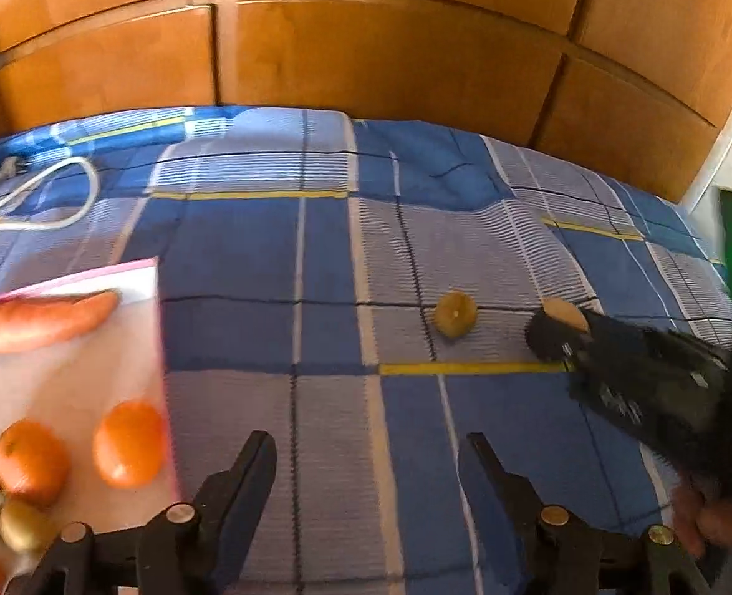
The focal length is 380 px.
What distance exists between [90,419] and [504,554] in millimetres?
193

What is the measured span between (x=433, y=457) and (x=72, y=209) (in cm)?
34.3

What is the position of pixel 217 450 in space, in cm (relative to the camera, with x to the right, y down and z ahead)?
(-7.0, 7.1, 16.0)

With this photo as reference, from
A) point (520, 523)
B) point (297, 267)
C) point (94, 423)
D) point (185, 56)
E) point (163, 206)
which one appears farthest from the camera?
point (185, 56)

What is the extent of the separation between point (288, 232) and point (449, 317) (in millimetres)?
130

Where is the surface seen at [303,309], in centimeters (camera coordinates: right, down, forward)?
(-3.7, 0.7, 22.7)

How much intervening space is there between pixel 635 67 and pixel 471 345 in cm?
47.3

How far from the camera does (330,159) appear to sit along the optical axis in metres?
0.32

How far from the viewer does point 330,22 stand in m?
0.32

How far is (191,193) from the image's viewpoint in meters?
0.29

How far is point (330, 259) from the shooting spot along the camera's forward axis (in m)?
0.26

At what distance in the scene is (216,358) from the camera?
0.638 ft

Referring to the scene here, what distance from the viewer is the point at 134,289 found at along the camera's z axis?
19.9 centimetres

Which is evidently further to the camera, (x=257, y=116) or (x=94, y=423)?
(x=257, y=116)

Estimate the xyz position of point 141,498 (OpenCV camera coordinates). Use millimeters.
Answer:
(-102, 87, 133)

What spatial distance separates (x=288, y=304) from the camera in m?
0.23

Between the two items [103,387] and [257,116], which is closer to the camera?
[103,387]

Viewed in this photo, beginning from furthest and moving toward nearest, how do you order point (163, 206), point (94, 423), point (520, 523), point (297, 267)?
point (163, 206) → point (297, 267) → point (94, 423) → point (520, 523)

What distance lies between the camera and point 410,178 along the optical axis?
1.066 feet

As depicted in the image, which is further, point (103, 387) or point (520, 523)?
point (103, 387)

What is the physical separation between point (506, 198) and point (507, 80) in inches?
7.69

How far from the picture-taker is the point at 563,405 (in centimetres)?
20.6

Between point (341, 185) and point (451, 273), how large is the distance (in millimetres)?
117
